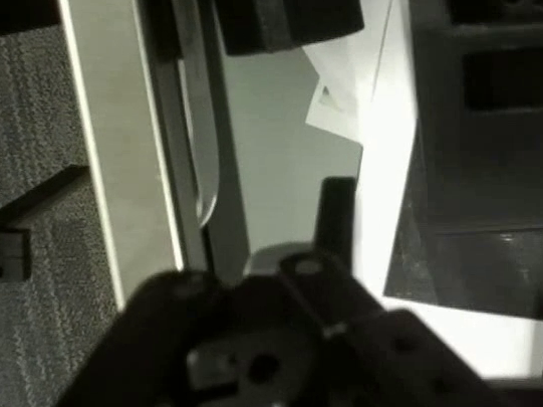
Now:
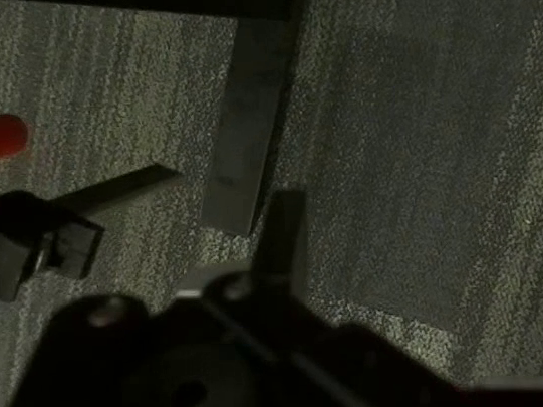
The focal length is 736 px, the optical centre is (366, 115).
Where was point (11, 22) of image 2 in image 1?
out of view
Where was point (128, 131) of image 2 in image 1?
[56, 158]
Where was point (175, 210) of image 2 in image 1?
hidden
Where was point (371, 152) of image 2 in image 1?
hidden
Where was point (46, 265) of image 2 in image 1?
out of view
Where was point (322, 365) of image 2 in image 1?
on the gripper
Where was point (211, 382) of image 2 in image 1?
on the gripper
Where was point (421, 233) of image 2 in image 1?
hidden
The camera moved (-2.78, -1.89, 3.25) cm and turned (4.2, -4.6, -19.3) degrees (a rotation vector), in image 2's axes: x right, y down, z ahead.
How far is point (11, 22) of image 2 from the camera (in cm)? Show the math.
In image 1: out of view, so can't triangulate
Estimated depth ≈ 102.4 cm
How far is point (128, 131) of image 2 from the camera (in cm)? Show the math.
In image 1: (56, 158)
Lens distortion: small
With the camera's turn undone = (56, 158) rotated by (-4.2, 4.6, 19.3) degrees = (116, 117)
Disparity in y = 117 − 131 = -14 px
Pixels from centre = 117 − 115 = 2 px
Depth = (focal length × move down − pixels from centre × move ahead) / disparity = (736 × (-1.89) − 2 × 3.25) / (-14) = (-1391.04 − 6.5) / (-14) = -1397.54 / (-14) = 99.8 cm
